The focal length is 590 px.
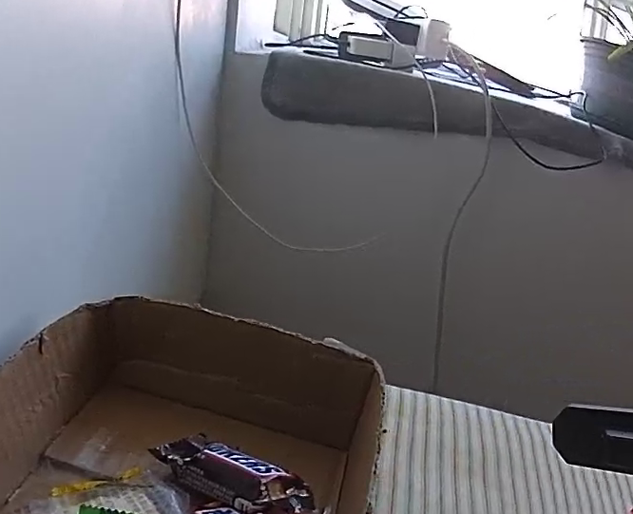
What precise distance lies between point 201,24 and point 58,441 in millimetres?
431

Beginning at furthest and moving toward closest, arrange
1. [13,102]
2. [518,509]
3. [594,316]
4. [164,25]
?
[594,316]
[164,25]
[518,509]
[13,102]

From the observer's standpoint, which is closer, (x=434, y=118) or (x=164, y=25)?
(x=164, y=25)

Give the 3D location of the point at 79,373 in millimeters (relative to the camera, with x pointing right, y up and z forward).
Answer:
(-132, -62, 302)

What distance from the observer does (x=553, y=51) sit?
1314 mm

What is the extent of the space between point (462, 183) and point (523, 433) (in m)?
0.370

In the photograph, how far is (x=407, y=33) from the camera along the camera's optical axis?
720mm

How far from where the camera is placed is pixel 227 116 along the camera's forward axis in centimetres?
68.6

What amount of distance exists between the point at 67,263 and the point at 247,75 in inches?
15.70

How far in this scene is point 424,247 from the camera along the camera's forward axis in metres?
0.707

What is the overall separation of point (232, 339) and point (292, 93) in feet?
1.390

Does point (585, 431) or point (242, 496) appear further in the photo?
point (242, 496)

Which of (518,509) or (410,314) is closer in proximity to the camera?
(518,509)

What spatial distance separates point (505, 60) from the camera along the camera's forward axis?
1.336m

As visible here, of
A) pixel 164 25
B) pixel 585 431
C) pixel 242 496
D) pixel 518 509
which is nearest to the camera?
pixel 585 431

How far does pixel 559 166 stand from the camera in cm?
65.6

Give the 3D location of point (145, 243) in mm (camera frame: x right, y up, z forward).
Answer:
(-146, 14, 493)

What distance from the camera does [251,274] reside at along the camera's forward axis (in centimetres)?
74.6

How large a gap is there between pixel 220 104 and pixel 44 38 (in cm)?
41.3

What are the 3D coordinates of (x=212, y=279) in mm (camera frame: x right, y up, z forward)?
(-135, -29, 754)

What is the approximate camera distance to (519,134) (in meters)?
0.651

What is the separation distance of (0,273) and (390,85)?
504 mm

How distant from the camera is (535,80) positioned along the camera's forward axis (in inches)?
52.63
